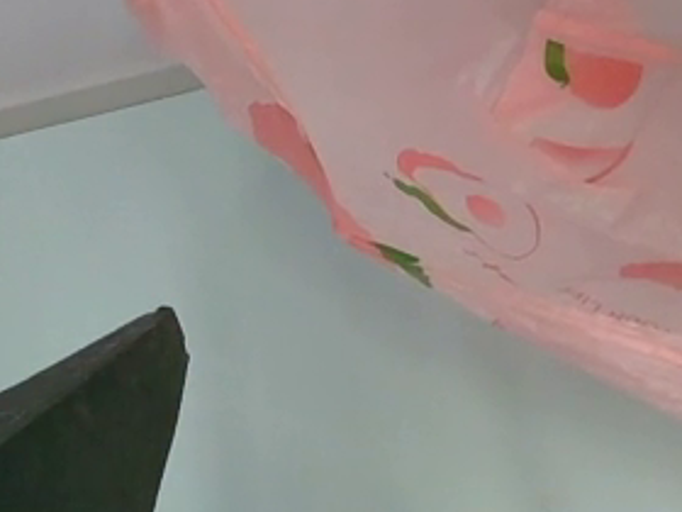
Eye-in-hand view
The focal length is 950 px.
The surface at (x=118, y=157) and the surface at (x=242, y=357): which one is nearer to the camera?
the surface at (x=242, y=357)
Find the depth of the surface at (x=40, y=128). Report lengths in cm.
It's about 62.7 centimeters away.
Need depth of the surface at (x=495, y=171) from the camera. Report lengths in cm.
The camera is 50.9 centimeters from the surface at (x=495, y=171).
